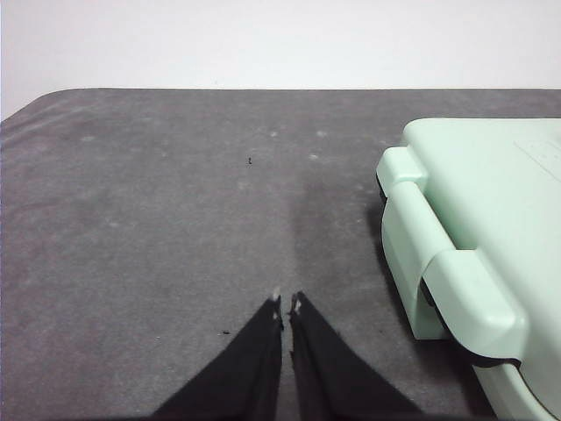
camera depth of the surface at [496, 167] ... 25.8cm
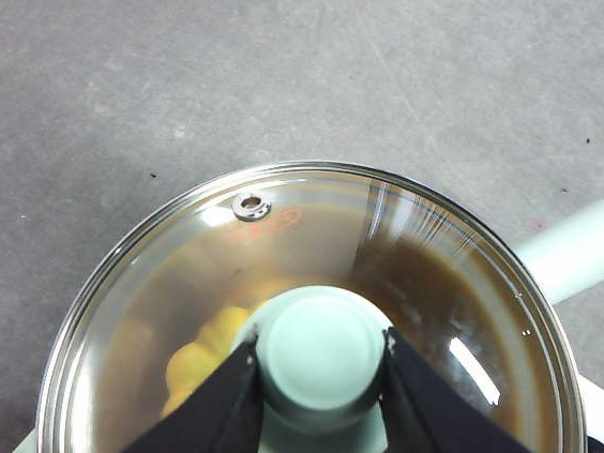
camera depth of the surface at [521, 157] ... 36.0cm
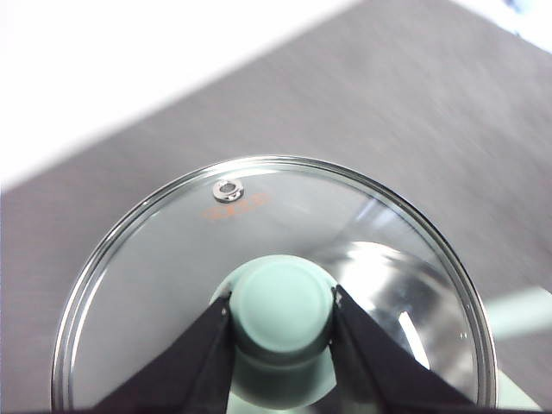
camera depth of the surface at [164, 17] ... 53.3cm
